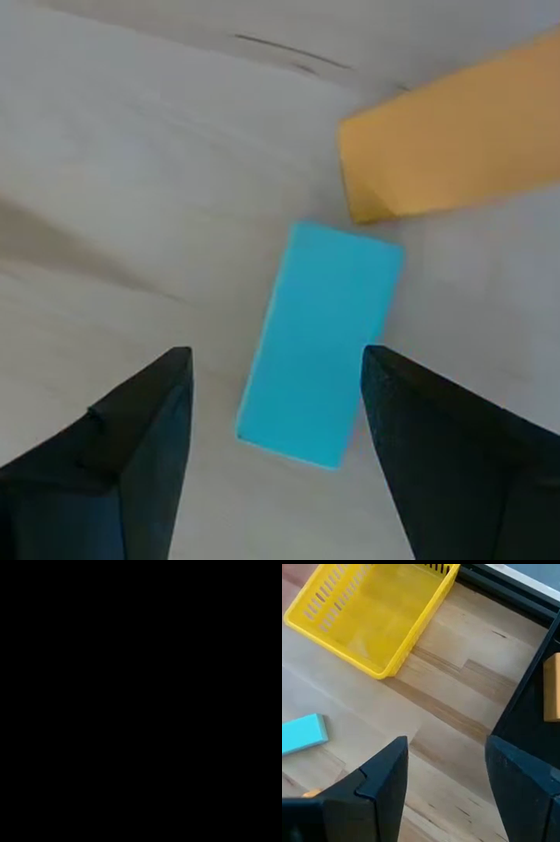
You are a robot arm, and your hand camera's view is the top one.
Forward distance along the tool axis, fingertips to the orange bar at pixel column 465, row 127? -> 2.4 cm.
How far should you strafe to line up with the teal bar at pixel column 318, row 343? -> 1.0 cm to the right.
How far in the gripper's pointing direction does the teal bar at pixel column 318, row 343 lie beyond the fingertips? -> 1.9 cm.
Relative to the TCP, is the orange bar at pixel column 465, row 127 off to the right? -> Yep.
